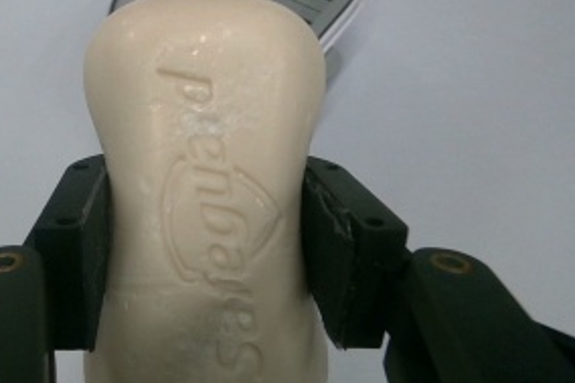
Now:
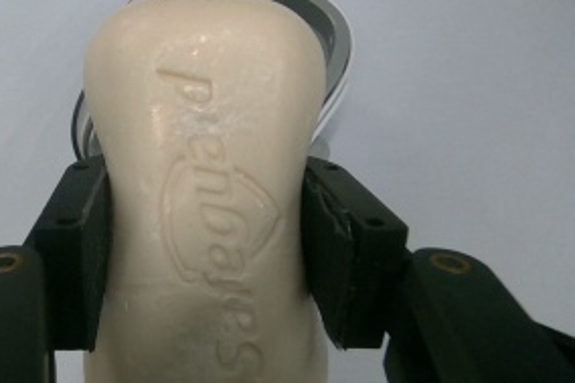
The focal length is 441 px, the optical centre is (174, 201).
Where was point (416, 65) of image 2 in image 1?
[423, 21]
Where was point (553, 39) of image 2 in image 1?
[552, 7]
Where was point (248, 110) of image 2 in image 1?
moved
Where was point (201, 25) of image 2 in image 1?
moved
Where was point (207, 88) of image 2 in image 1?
moved
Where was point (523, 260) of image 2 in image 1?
[513, 203]
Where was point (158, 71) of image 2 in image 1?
moved
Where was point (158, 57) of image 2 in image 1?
moved
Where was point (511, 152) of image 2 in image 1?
[507, 105]
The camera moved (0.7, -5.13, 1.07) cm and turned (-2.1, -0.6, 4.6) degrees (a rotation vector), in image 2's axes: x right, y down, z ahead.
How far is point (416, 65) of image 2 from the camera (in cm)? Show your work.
In image 1: (423, 21)
Lens distortion: small
With the camera's turn undone = (423, 21) rotated by (2.1, 0.6, -4.6) degrees = (417, -19)
Disparity in y = -19 - 65 = -84 px
Pixels from centre = -19 - 201 = -220 px
Depth = (focal length × move down - pixels from centre × move ahead) / disparity = (441 × (-5.13) - (-220) × 1.07) / (-84) = (-2262.33 - (-235.4)) / (-84) = -2026.93 / (-84) = 24.1 cm
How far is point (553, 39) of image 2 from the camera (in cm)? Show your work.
In image 1: (552, 7)
Lens distortion: small
With the camera's turn undone = (552, 7) rotated by (2.1, 0.6, -4.6) degrees = (549, -45)
Disparity in y = -45 - 39 = -84 px
Pixels from centre = -45 - 201 = -246 px
Depth = (focal length × move down - pixels from centre × move ahead) / disparity = (441 × (-5.13) - (-246) × 1.07) / (-84) = (-2262.33 - (-263.22)) / (-84) = -1999.11 / (-84) = 23.8 cm
